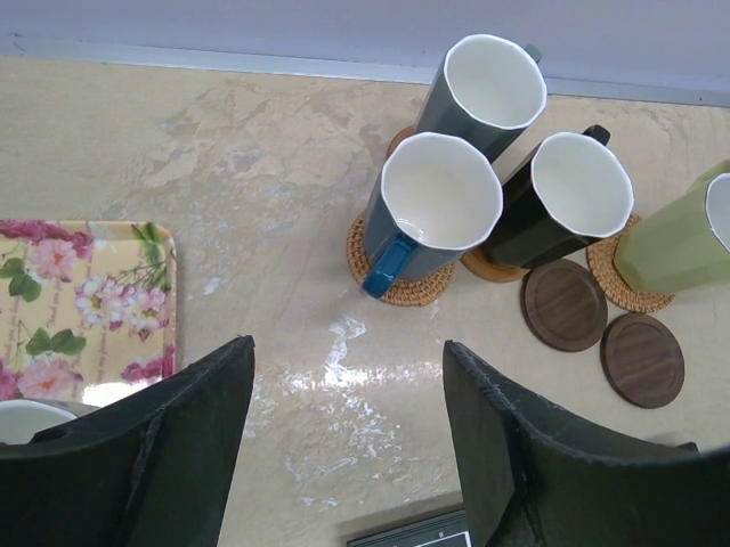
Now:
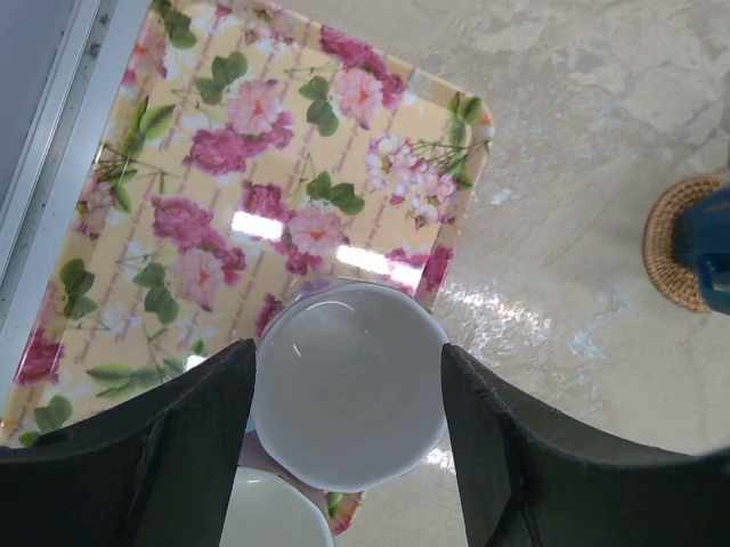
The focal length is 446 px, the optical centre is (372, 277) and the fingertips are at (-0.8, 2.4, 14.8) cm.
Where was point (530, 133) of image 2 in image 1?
[218, 229]
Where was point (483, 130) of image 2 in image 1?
[167, 243]
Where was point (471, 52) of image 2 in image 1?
[144, 192]
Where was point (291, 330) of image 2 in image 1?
out of view
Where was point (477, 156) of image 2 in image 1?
[170, 264]
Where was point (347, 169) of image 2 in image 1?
[60, 319]
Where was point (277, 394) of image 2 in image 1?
out of view
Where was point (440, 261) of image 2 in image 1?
[168, 358]
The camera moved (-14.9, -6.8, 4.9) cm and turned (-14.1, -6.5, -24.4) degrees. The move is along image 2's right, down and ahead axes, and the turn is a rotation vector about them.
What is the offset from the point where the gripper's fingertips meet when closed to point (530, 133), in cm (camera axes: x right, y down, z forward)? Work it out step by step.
Match in image 1: (218, 229)
Lens distortion: small
Without the rotation = (218, 229) rotated by (14.1, 6.5, 24.4) degrees = (321, 66)
Parallax in x = 321 - 530 = -209 px
Pixels from centre = 321 - 372 = -51 px
Depth = (focal length * move right - pixels from centre * move ahead) / parallax = (446 * (-14.9) - (-51) * 4.9) / (-209) = (-6645.4 - (-249.9)) / (-209) = -6395.5 / (-209) = 30.6 cm
Right of the camera ~ 11.0 cm
Down from the camera ~ -9.9 cm
From the fingertips = (right, down, depth) - fingertips = (11.0, -9.9, 30.6) - (-0.8, 2.4, 14.8) = (11.8, -12.3, 15.8) cm
Would closing now pinch that exact spot? no
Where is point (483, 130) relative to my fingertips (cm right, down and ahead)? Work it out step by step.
Match in image 1: (167, 243)
Lens distortion: small
Without the rotation = (167, 243) rotated by (14.1, 6.5, 24.4) degrees = (268, 60)
Parallax in x = 268 - 483 = -215 px
Pixels from centre = 268 - 372 = -104 px
Depth = (focal length * move right - pixels from centre * move ahead) / parallax = (446 * (-14.9) - (-104) * 4.9) / (-215) = (-6645.4 - (-509.6)) / (-215) = -6135.8 / (-215) = 28.5 cm
Right of the camera = (x - centre x) * depth / focal length = (483 - 372) * 28.5 / 446 = 7.1 cm
Down from the camera = (y - centre y) * depth / focal length = (130 - 277) * 28.5 / 446 = -9.4 cm
From the fingertips = (right, down, depth) - fingertips = (7.1, -9.4, 28.5) - (-0.8, 2.4, 14.8) = (7.9, -11.8, 13.7) cm
Would closing now pinch that exact spot? no
